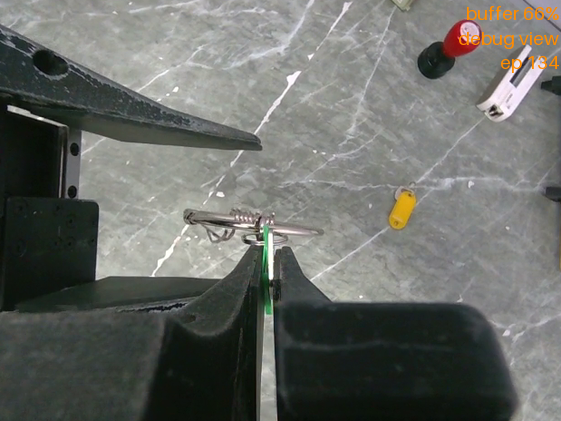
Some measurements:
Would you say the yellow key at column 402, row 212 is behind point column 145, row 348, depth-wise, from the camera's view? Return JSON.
{"estimate": true}
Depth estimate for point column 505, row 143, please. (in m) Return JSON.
{"estimate_m": 0.463}
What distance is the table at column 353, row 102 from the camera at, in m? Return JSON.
{"estimate_m": 0.434}
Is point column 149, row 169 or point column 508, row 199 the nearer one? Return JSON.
{"estimate": "point column 149, row 169"}
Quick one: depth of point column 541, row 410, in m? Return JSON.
{"estimate_m": 0.444}
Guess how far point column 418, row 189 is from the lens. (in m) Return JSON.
{"estimate_m": 0.439}
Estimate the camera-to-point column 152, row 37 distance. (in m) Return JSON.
{"estimate_m": 0.403}
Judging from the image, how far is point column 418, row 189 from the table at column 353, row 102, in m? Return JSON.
{"estimate_m": 0.134}
